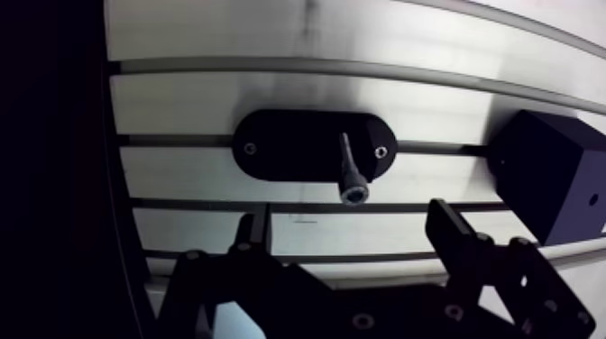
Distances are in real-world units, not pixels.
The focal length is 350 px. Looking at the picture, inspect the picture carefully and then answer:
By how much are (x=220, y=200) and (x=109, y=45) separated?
130 millimetres

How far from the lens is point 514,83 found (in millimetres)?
204

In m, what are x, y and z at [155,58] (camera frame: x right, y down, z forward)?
(-0.084, -0.072, 0.196)

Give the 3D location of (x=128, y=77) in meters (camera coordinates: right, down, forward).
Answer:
(-0.101, -0.060, 0.194)

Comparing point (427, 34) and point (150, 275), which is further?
point (150, 275)

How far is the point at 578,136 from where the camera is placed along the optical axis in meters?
0.172

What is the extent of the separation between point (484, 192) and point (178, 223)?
0.792 feet

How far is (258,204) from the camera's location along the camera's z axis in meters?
0.247

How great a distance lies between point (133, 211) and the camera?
9.51 inches

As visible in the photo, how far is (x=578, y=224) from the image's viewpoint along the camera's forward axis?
18.1cm

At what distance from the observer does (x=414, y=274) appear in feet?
0.941

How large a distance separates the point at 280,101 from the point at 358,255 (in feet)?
0.475

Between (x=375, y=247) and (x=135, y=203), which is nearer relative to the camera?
(x=135, y=203)

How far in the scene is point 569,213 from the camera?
17.5 centimetres

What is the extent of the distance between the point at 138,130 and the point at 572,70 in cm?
32.9

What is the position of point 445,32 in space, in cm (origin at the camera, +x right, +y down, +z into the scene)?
(9.8, -8.8, 18.9)

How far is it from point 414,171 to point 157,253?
21.1 centimetres

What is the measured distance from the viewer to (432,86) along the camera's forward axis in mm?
206

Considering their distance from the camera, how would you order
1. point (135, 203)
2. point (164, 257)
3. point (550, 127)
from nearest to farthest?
point (550, 127)
point (135, 203)
point (164, 257)

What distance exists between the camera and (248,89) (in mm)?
204

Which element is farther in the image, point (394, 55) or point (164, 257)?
point (164, 257)

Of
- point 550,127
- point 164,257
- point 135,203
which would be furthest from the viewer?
point 164,257

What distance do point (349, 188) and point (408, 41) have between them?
99mm
